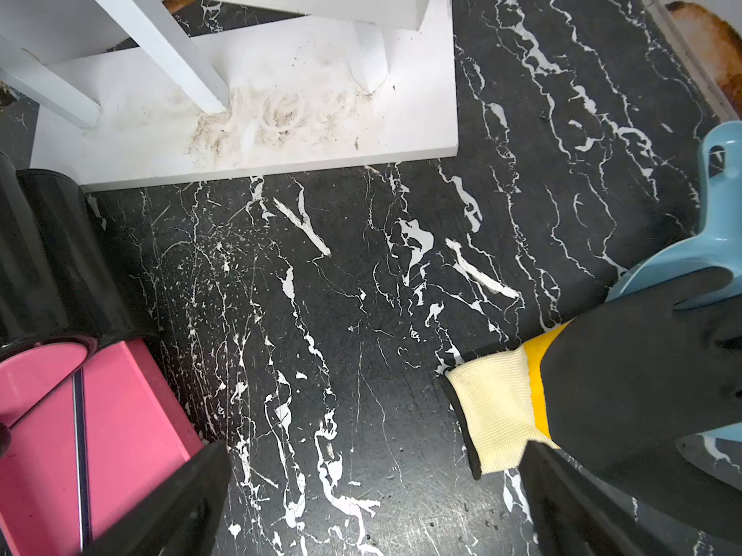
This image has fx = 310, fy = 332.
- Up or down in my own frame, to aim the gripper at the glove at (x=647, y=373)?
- down
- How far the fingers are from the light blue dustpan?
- 28.6cm
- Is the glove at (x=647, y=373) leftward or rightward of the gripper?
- right
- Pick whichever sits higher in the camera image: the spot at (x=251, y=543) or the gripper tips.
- the gripper tips
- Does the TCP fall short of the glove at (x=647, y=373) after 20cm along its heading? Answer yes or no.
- no
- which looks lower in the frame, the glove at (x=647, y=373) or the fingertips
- the fingertips
